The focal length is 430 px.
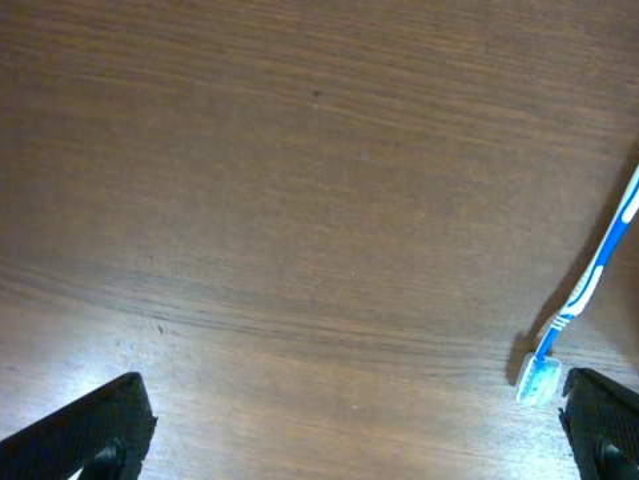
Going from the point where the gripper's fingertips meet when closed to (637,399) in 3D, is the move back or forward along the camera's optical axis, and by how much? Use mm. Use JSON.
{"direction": "back", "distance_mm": 23}

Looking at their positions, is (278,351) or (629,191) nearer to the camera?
(629,191)

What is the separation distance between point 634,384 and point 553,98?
21.2 cm

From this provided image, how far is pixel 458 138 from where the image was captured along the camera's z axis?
269 mm

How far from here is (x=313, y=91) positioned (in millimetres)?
276

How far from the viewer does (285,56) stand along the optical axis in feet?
0.899

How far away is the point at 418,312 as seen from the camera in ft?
0.983

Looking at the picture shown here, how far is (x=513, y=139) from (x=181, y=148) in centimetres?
21.7

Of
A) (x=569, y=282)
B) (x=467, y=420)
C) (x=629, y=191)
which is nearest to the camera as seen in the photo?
(x=629, y=191)

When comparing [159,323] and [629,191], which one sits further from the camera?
[159,323]

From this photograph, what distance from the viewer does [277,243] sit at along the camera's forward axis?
30.4cm

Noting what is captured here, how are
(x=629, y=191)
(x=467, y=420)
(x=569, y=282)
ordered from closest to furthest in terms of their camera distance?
(x=629, y=191)
(x=569, y=282)
(x=467, y=420)

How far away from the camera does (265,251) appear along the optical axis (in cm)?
30.7

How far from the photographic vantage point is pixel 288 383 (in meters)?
0.329

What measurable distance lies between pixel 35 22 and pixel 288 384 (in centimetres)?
29.6

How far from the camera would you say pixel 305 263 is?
0.304m

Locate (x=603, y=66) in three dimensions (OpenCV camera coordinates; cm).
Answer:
(17.2, -10.6, 24.5)

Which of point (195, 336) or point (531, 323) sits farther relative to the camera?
point (195, 336)

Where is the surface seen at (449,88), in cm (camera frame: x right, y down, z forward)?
(8.1, -9.4, 26.3)

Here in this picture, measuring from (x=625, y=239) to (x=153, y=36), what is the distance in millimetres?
332

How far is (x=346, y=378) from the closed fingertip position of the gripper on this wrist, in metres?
0.236

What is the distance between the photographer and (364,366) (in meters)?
0.316

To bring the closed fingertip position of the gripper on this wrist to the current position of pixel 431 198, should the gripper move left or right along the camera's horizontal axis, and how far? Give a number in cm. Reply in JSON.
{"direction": "right", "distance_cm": 6.6}

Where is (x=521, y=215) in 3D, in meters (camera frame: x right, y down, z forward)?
(0.133, -0.016, 0.273)

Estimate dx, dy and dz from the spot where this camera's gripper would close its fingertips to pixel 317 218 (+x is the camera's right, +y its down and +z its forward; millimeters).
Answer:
(-9, -49, 200)

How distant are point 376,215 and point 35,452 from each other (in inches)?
9.44

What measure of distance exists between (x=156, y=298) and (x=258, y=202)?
0.108m
